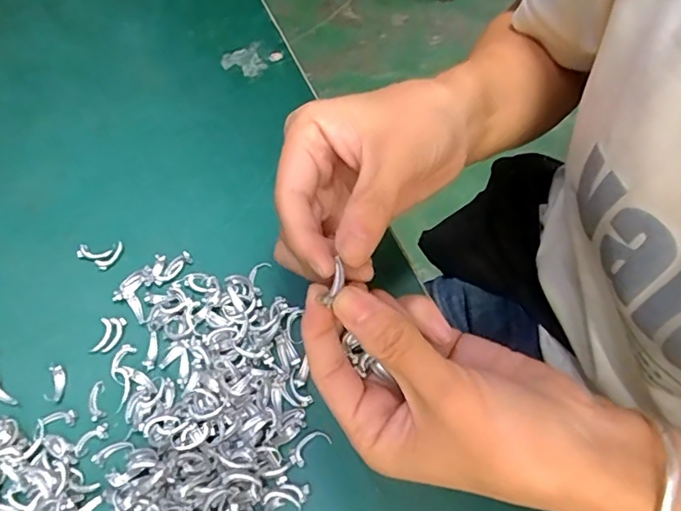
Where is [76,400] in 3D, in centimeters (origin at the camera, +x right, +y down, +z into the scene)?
(-14.4, 7.9, 29.3)

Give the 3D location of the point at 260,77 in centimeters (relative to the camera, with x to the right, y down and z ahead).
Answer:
(-6.0, -13.3, 40.1)

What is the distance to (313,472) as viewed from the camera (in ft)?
0.898

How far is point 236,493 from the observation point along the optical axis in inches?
10.44

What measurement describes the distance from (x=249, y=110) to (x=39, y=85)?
0.165m

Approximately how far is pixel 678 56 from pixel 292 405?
9.56 inches

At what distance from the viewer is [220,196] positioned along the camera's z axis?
1.156ft

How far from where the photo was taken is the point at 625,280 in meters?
0.262

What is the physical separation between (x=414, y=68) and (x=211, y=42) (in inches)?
46.91

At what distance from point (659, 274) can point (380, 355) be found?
14.4cm

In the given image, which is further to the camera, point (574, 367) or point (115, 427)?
point (574, 367)

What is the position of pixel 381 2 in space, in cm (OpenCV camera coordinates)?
(12.0, -73.5, 155.3)

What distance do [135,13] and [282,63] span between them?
5.25 inches

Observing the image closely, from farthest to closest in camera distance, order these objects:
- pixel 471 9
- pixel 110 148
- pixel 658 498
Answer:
pixel 471 9, pixel 110 148, pixel 658 498

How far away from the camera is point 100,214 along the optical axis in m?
0.344

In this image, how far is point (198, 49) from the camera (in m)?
0.416

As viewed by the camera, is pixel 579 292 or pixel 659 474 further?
pixel 579 292

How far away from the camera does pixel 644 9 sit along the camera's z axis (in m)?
0.238

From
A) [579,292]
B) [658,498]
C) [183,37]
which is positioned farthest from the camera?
[183,37]

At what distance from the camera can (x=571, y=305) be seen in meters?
0.352

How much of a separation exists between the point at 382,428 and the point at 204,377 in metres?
0.126

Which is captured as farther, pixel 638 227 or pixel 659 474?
pixel 638 227

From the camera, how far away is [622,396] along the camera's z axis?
0.318 m
